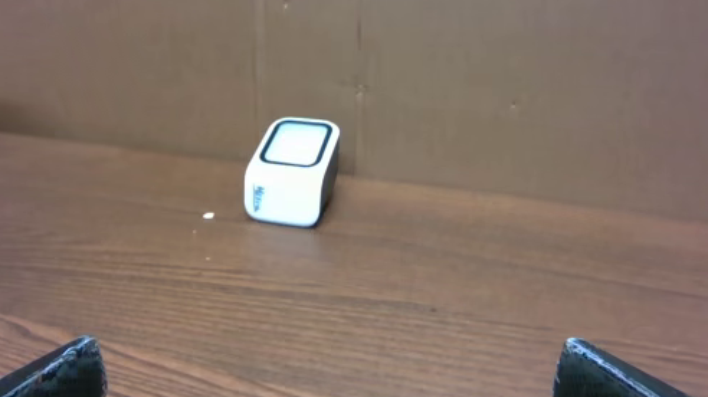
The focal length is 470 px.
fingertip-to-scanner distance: 41.7cm.
